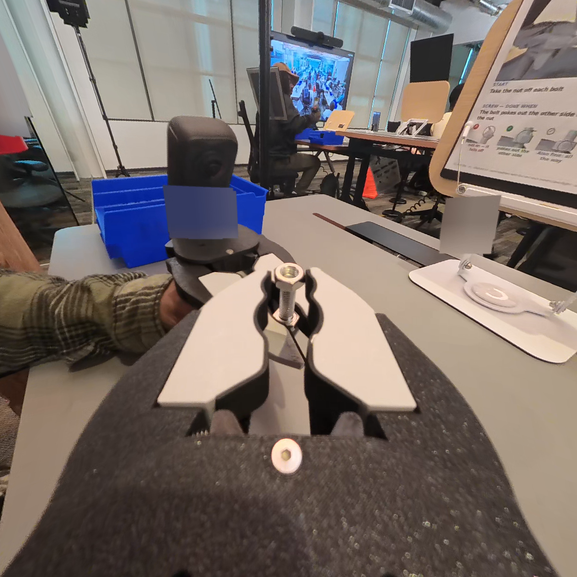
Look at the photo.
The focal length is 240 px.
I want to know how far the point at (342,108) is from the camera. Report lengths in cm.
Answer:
It's about 448.4 centimeters away.
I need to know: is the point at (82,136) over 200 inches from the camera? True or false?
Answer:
False
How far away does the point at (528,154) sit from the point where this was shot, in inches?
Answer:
Approximately 11.9 inches.
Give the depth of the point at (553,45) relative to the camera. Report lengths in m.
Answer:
0.274 meters from the camera.
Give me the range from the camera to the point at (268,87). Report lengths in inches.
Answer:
Its depth is about 44.0 inches.
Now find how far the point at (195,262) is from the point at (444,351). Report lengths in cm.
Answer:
It's about 31.2 centimeters.
